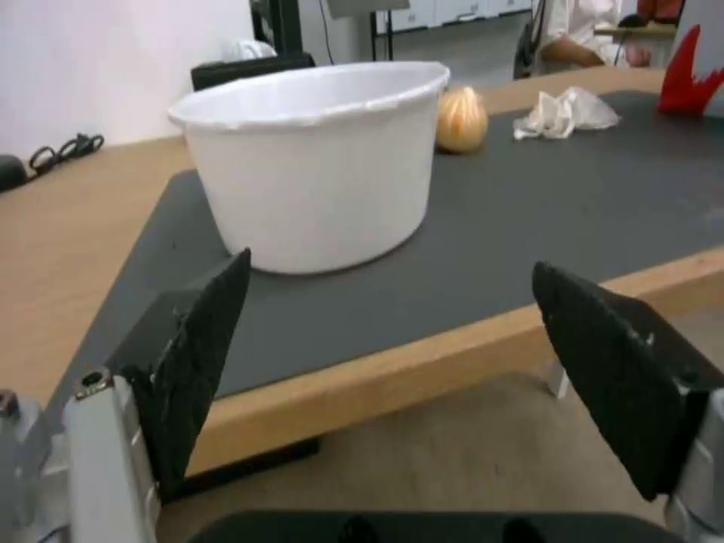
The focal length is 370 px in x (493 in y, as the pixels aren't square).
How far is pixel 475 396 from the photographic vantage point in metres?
1.247

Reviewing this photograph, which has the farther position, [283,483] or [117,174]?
[283,483]

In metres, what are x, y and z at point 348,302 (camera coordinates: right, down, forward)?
(-0.009, 0.015, 0.261)

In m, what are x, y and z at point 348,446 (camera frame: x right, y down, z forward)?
(-0.040, 0.399, 1.140)

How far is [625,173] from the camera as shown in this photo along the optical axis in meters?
0.378

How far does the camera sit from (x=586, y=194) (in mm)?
351

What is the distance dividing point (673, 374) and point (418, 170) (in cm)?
23.1

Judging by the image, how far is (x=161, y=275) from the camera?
1.019 feet

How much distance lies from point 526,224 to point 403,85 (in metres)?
0.158

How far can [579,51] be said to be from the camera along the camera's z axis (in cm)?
176.1

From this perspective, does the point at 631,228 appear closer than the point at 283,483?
Yes

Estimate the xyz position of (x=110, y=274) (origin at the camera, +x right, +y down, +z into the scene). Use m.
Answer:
(-0.226, 0.001, 0.329)

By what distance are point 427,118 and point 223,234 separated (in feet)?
0.581

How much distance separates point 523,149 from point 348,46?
102.05 inches

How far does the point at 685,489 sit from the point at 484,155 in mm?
425

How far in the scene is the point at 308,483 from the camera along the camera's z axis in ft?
3.497

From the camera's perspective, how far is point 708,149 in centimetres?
40.2

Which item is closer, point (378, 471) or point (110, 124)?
point (110, 124)

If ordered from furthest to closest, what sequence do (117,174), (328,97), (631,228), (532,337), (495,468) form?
(495,468)
(117,174)
(328,97)
(631,228)
(532,337)

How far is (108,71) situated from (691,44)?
3.120ft

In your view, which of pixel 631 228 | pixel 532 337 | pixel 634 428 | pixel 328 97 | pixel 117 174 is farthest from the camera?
pixel 117 174

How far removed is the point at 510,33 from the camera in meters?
3.027

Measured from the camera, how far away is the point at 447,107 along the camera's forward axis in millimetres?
467
